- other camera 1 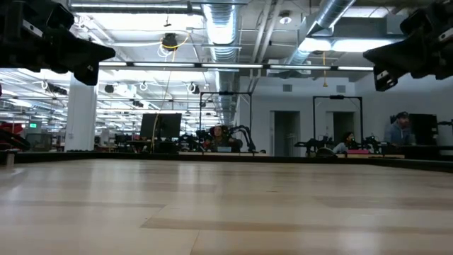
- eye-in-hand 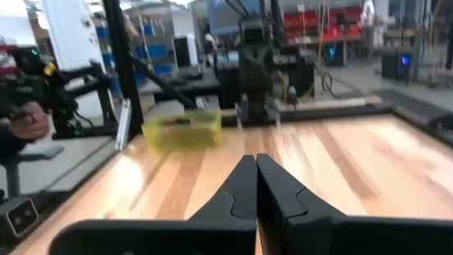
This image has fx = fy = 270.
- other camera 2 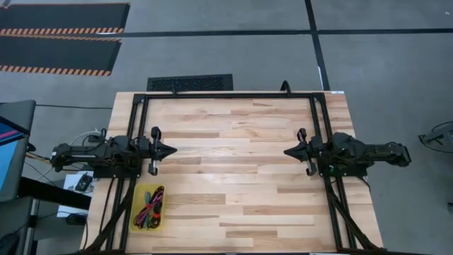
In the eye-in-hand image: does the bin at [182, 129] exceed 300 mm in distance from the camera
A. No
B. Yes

B

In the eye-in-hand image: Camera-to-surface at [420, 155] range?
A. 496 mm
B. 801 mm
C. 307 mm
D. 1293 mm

A

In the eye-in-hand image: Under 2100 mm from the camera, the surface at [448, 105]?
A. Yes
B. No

B

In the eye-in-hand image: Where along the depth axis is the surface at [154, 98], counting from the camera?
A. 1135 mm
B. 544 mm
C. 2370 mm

A

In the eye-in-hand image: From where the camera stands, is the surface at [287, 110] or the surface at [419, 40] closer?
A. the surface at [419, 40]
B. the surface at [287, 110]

B

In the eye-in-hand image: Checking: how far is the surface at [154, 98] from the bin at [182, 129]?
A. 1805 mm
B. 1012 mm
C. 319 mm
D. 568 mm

D

